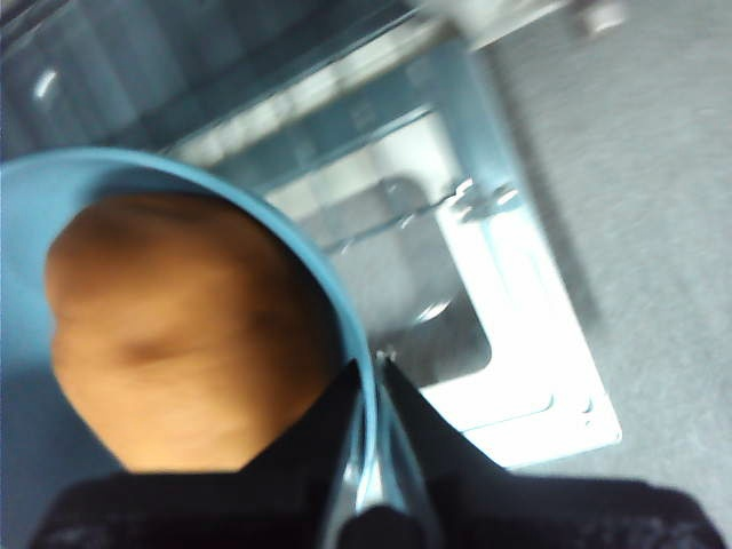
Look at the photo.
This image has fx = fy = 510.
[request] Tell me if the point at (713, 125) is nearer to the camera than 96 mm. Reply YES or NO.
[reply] NO
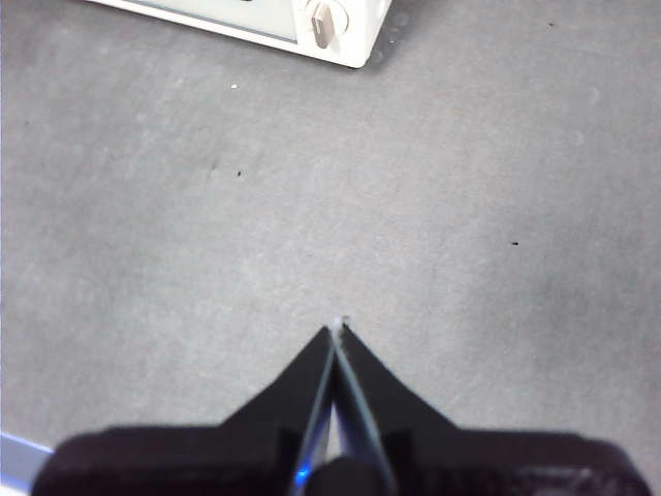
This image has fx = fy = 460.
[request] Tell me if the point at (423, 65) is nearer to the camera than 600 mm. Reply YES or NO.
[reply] YES
